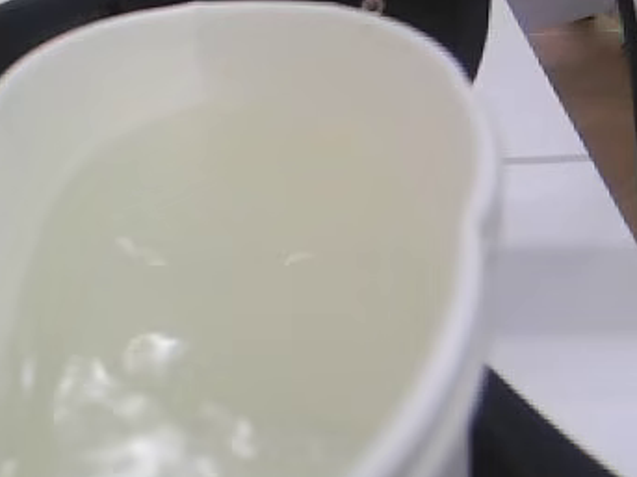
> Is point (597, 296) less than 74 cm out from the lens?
yes
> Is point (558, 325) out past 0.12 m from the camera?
yes
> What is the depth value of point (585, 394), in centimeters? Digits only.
28.7
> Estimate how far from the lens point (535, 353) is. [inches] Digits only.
11.8
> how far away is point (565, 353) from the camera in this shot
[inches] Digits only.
11.8
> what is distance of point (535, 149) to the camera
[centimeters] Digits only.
38.8
